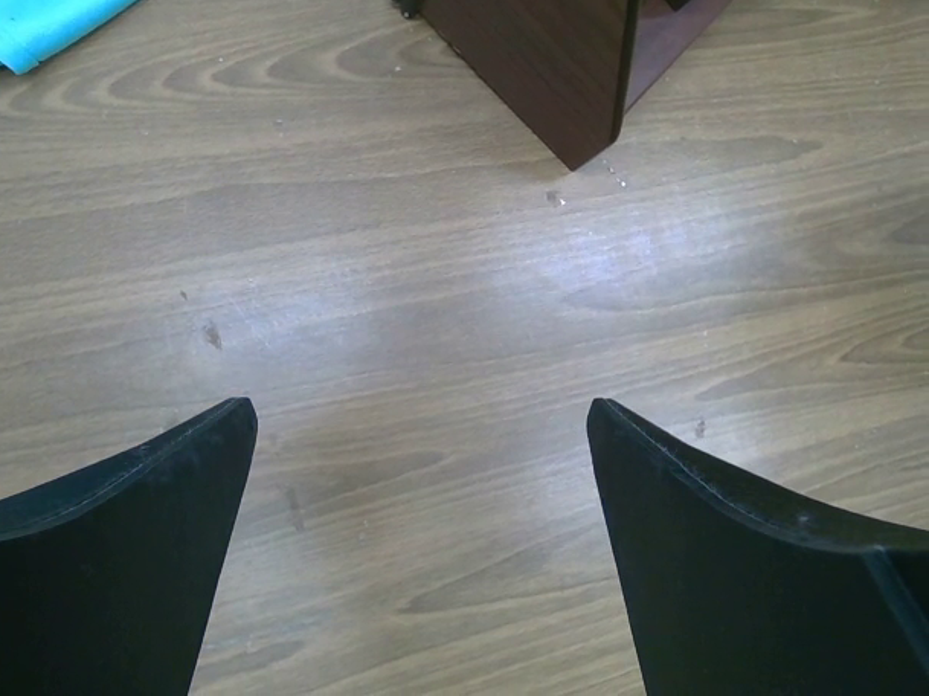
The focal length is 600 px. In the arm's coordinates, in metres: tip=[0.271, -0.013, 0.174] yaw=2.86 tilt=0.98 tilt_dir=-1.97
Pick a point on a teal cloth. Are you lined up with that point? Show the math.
Teal cloth: pixel (19, 12)
Where the gripper would land if lowered straight down: (379, 403)
Gap right in the picture ~ -0.168 m
Gap up in the picture ~ 0.180 m
Picture right, in the arm's axes = (cos(yaw), sin(yaw)) = (cos(2.86), sin(2.86)) = (-0.961, 0.278)
Picture up, in the arm's axes = (-sin(yaw), cos(yaw)) = (-0.278, -0.961)
Move = gap right * picture right + gap up * picture up = -0.168 * (-0.961, 0.278) + 0.180 * (-0.278, -0.961) = (0.111, -0.220) m
Target = tip + move = (0.271, -0.013) + (0.111, -0.220) = (0.382, -0.233) m
Length of the move = sqrt(0.111**2 + (-0.220)**2) = 0.246 m
Lined up (within 0.02 m)? 0.246 >= 0.02, so no
